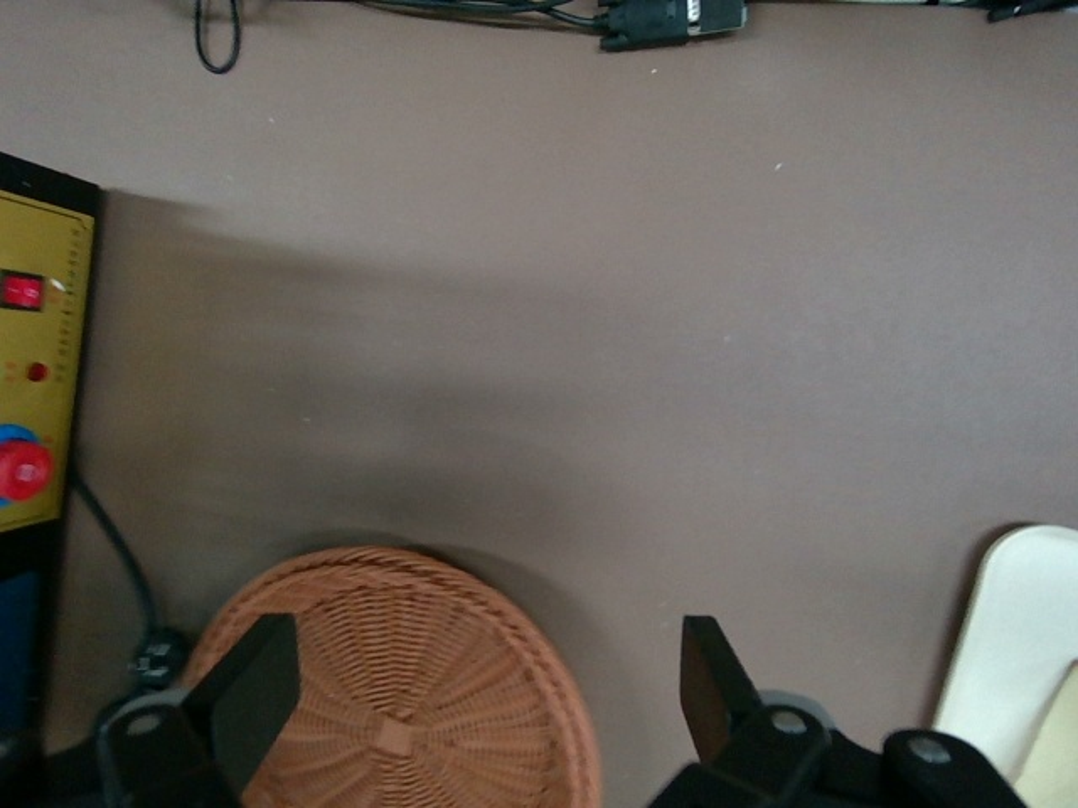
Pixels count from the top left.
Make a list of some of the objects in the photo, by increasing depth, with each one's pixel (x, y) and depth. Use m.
white plastic board: [1016, 648]; 0.404 m
yellow control box: [46, 248]; 0.444 m
brown wicker basket: [423, 685]; 0.457 m
black cable connector: [162, 653]; 0.483 m

